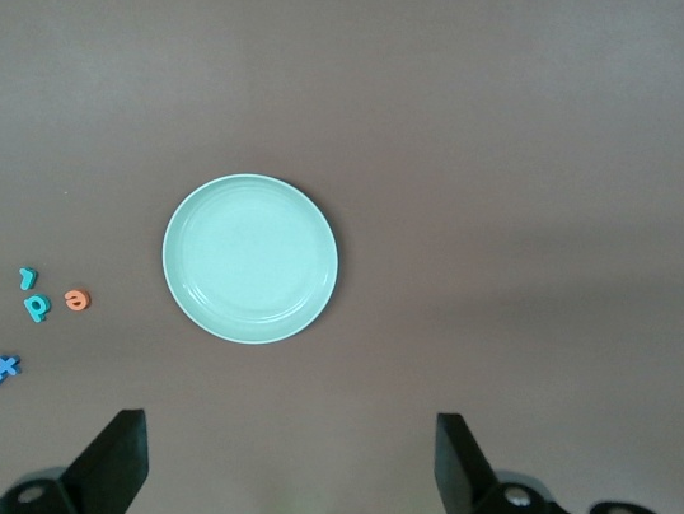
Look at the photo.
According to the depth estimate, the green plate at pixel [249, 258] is 57.5 cm from the camera.
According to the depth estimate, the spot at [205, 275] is 57.9 cm from the camera.
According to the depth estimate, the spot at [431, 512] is 66.5 cm from the camera.
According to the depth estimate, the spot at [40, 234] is 57.2 cm from the camera.
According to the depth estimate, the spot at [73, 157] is 54.9 cm from the camera.
